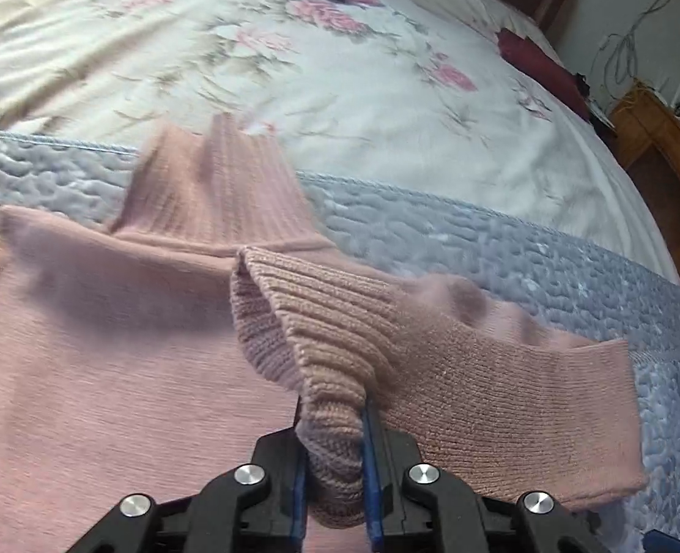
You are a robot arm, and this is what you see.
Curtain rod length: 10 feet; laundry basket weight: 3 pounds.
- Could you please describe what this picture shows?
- A black two-fingered gripper is grasping the ribbed cuff of a pink turtleneck sweater laid out on a bed with a grey-blue quilted cover and a floral sheet.
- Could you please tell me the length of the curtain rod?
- The curtain rod is 10 feet long.
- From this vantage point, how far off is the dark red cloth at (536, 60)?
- ~0.858 metres
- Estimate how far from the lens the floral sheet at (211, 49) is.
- ~0.394 metres
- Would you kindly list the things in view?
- Pink sweater, gripper, quilted cover, floral sheet, dark red cloth, cables, wooden furniture.
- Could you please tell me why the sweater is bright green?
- It's actually pink, not green.
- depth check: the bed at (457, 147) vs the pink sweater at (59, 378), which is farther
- the bed
